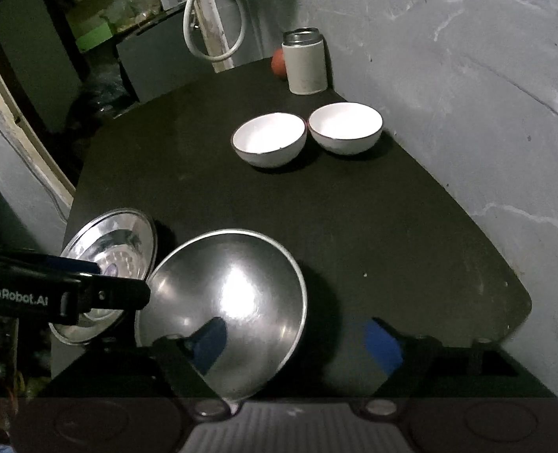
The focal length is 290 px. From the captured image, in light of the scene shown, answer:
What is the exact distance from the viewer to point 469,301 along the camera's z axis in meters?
0.202

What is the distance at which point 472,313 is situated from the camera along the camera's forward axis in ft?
0.639

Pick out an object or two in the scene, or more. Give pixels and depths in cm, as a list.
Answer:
- plates (111,255): 30.4 cm
- steel bowl (224,305): 20.7 cm
- white hose (187,26): 60.8 cm

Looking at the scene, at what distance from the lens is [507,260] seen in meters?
0.216

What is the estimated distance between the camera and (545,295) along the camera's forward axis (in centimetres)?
17.3

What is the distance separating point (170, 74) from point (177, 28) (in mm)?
224

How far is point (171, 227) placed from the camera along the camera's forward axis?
0.324 m

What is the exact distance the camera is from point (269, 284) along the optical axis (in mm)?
198

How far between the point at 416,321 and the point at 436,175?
17.9cm

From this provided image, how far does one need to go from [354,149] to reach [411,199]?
86 millimetres

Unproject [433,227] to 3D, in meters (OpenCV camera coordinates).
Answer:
(0.148, -0.002, 0.255)

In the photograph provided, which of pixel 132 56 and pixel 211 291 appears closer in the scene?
pixel 211 291

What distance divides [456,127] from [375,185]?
110 mm

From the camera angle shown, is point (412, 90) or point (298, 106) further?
point (298, 106)

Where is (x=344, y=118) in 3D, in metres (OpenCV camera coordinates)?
(0.081, -0.140, 0.348)

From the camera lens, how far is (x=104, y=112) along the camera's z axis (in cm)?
149.5

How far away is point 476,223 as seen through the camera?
0.253 meters

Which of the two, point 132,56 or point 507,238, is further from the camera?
point 132,56
